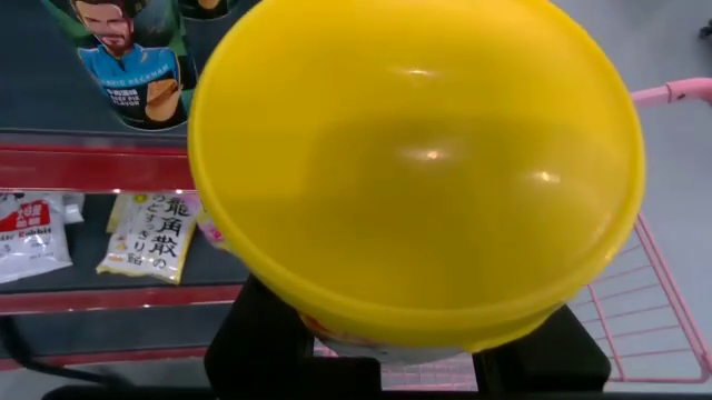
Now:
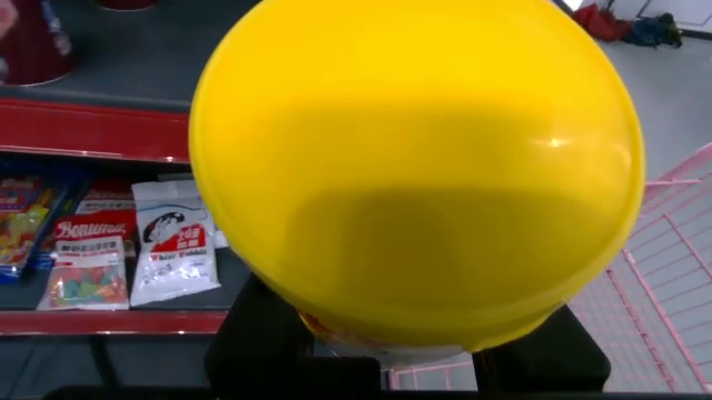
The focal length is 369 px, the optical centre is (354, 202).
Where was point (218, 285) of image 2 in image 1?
[69, 263]
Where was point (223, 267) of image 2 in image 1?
[77, 245]
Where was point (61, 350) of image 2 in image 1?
out of view
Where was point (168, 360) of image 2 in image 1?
[75, 318]
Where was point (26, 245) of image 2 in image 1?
out of view
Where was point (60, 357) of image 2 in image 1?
out of view
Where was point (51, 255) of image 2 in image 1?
out of view
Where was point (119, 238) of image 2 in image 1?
out of view
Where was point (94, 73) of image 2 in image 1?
out of view
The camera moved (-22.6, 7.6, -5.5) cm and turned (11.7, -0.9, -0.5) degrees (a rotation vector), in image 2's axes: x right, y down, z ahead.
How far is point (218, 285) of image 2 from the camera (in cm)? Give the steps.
Same point in image 1: (69, 263)
Lens distortion: small
Corrected for the turn = (69, 263) rotated by (-11.7, 0.9, 0.5) degrees = (62, 340)
Shift in x = 62 - 218 = -156 px
Pixels from centre = 62 - 354 = -292 px
Depth = (focal length * move right - pixels from centre * move ahead) / shift = (369 * (-22.6) - (-292) * (-5.5)) / (-156) = (-8339.4 - 1606) / (-156) = -9945.4 / (-156) = 63.8 cm
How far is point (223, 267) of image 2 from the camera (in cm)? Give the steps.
Same point in image 1: (77, 245)
Lens distortion: small
Corrected for the turn = (77, 245) rotated by (-11.7, 0.9, 0.5) degrees = (73, 321)
Shift in x = 73 - 223 = -150 px
Pixels from centre = 73 - 354 = -281 px
Depth = (focal length * move right - pixels from centre * move ahead) / shift = (369 * (-22.6) - (-281) * (-5.5)) / (-150) = (-8339.4 - 1545.5) / (-150) = -9884.9 / (-150) = 65.9 cm
